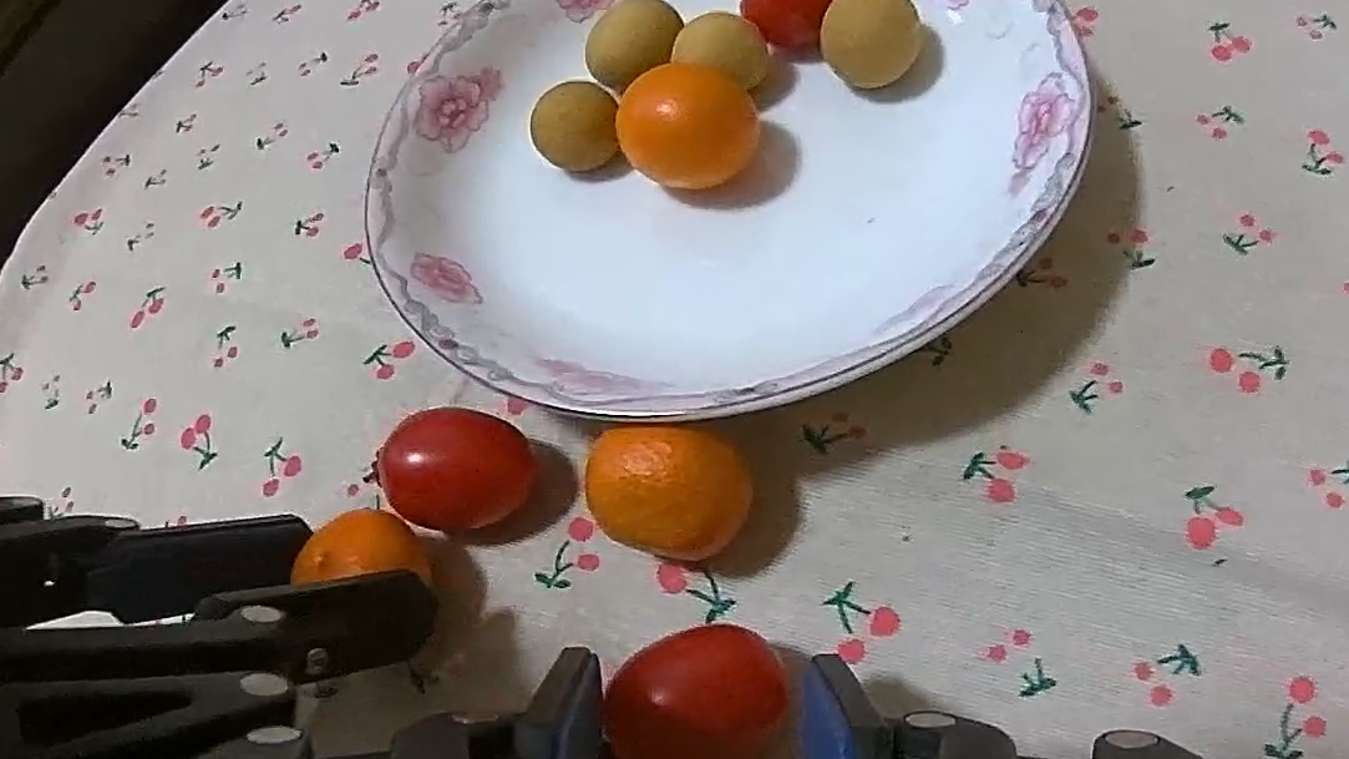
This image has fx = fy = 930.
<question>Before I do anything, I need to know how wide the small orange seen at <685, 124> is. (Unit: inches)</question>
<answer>1.4 inches</answer>
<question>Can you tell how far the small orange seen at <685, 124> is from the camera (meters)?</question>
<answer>0.215 meters</answer>
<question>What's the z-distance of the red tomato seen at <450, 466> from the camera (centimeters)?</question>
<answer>20.0 centimeters</answer>
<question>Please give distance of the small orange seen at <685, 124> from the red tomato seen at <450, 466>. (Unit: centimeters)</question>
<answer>9.9 centimeters</answer>
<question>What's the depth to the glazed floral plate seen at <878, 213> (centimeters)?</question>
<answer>22.0 centimeters</answer>
